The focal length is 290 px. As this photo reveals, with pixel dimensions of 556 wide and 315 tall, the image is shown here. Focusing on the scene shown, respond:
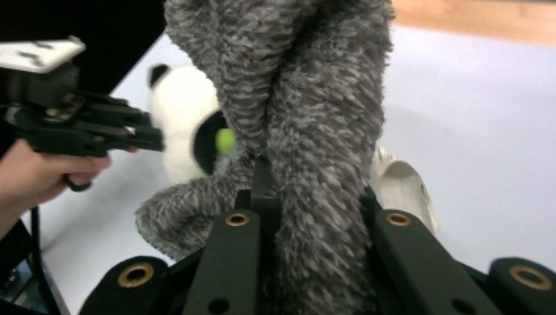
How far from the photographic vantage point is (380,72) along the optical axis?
0.261ft

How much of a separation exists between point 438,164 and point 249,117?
0.224 meters

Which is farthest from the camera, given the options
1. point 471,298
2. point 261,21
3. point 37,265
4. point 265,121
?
point 37,265

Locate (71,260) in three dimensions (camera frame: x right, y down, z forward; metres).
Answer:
(-0.275, 0.138, 0.377)

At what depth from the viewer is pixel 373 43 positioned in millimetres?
77

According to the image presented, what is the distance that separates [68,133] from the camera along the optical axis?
0.809 ft

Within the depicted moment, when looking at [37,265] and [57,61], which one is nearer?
[57,61]

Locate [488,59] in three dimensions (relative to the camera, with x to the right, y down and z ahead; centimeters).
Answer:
(20.7, -9.6, 27.8)

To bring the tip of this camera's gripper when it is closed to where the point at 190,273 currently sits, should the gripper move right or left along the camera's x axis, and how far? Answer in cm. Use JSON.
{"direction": "left", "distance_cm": 3.0}

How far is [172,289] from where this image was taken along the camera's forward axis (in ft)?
0.203

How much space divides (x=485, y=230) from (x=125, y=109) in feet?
1.131

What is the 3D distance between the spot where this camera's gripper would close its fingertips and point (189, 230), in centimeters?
5.0

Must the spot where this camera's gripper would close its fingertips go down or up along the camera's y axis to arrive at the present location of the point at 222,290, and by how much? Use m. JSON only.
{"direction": "down", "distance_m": 0.017}

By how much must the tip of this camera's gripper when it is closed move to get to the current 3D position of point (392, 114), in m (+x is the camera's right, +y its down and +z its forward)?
(0.109, -0.050, 0.179)

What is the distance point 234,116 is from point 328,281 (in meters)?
0.054

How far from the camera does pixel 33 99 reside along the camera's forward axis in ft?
0.777

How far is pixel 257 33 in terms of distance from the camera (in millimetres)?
71

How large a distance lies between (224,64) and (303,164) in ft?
0.113

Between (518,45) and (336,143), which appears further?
(518,45)

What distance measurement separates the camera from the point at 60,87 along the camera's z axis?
244mm

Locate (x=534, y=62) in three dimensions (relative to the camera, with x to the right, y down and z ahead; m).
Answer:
(0.235, -0.087, 0.259)

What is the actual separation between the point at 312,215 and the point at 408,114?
252 millimetres

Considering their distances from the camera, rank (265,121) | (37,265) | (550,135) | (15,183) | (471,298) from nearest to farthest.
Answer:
(471,298)
(265,121)
(550,135)
(15,183)
(37,265)

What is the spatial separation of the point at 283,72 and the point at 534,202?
24.0cm

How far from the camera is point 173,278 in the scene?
2.49 inches

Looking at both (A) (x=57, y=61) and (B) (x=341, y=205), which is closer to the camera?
(B) (x=341, y=205)

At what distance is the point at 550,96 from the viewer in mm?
242
